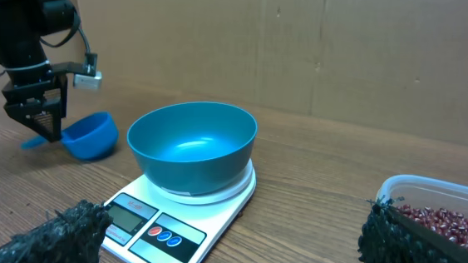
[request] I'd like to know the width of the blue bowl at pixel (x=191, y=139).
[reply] 13.6 cm.
